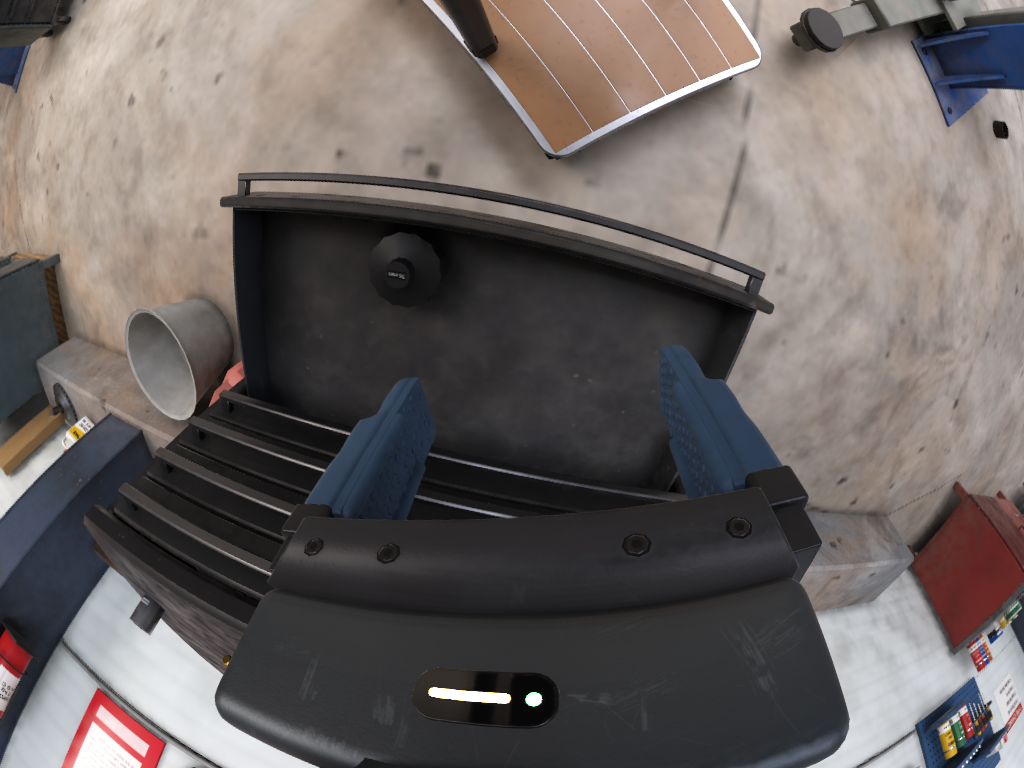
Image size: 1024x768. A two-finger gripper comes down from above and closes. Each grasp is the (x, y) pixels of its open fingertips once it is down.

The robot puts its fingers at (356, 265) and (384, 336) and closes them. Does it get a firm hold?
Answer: No

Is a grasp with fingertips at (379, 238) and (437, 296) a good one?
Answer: Yes

